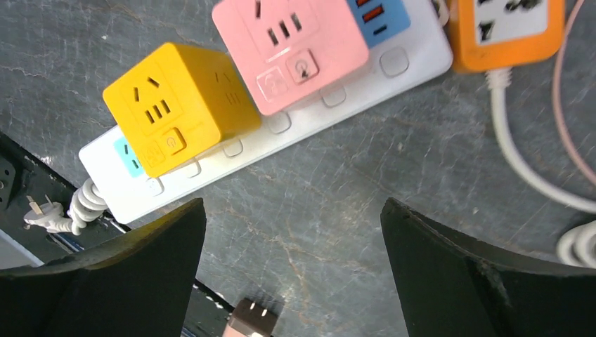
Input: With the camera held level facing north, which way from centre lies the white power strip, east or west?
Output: east
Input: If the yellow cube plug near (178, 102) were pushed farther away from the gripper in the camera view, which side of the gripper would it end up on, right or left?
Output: left
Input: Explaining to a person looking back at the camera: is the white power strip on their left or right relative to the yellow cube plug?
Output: left
